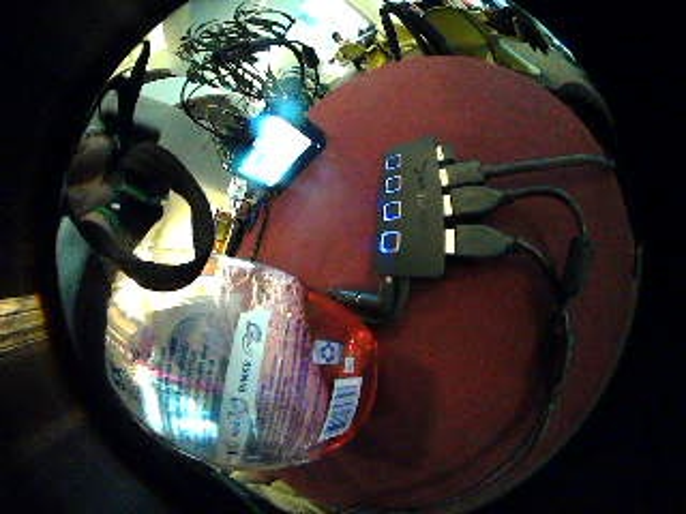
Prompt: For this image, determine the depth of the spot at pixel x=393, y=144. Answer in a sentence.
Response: The spot at pixel x=393, y=144 appears at a camera distance of 14.5 cm.

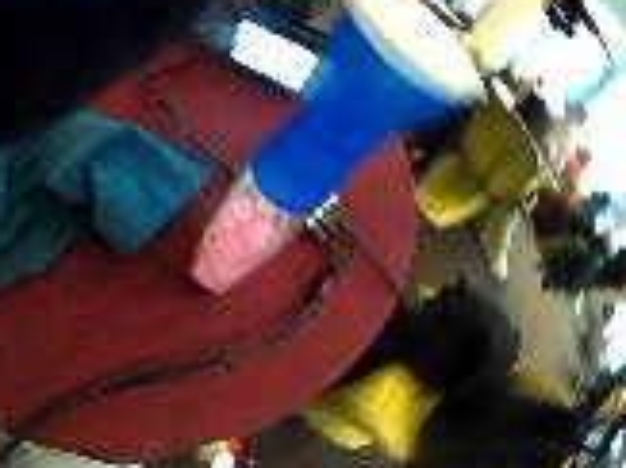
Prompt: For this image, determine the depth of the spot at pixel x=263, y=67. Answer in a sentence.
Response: The spot at pixel x=263, y=67 appears at a camera distance of 40.0 cm.

